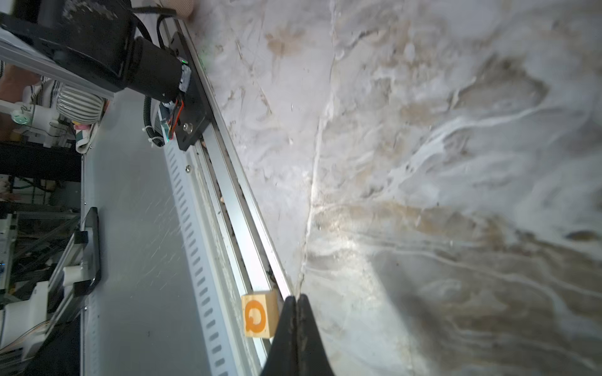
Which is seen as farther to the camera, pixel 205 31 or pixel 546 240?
pixel 205 31

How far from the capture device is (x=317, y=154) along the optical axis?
0.175m

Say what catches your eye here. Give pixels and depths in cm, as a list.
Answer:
- wooden block [260, 316]: 16.9 cm

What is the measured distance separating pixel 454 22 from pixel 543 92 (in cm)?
6.3

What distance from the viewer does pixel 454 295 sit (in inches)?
4.50

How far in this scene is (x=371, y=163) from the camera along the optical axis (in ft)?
0.489

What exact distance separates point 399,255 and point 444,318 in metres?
0.036

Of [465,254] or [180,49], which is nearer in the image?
[465,254]

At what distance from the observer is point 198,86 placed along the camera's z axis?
283 millimetres

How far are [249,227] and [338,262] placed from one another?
0.097m

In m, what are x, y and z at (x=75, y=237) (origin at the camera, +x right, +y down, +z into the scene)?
(-0.515, 0.111, 0.490)

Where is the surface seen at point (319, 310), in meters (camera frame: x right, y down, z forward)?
(0.017, 0.086, 0.156)

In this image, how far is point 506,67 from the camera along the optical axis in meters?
0.114

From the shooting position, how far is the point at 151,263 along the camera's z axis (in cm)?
30.9

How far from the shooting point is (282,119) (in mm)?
201

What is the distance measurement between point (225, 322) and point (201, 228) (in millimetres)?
98

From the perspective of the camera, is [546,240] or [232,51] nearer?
[546,240]

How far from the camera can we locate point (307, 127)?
0.604ft
